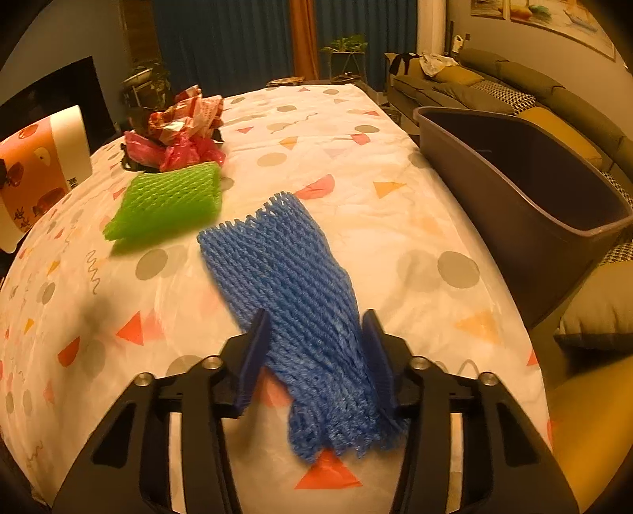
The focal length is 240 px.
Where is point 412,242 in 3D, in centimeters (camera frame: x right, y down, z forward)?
(6.2, -1.0, 14.9)

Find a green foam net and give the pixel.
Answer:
[166, 202]

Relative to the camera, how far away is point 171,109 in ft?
0.578

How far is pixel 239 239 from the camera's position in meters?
0.149

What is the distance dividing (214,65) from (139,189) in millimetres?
3181

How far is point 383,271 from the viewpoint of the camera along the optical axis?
0.449 feet

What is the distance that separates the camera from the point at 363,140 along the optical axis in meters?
0.243

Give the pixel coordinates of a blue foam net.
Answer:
[285, 277]

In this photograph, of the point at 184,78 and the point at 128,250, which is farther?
the point at 184,78

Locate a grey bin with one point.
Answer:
(522, 190)

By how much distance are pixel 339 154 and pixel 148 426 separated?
0.244m

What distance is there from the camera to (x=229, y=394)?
0.063 meters

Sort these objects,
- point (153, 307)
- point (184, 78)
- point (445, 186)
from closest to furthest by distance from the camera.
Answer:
point (153, 307)
point (445, 186)
point (184, 78)

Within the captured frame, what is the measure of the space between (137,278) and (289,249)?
0.117 metres

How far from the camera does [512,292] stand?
12.4cm

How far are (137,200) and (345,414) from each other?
0.195 metres

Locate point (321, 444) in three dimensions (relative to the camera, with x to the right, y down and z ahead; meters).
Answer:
(0.003, 0.078, 0.081)

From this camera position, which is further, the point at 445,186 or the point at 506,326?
the point at 445,186

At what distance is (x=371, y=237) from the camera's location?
153 mm

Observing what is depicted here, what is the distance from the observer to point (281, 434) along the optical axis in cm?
8.6
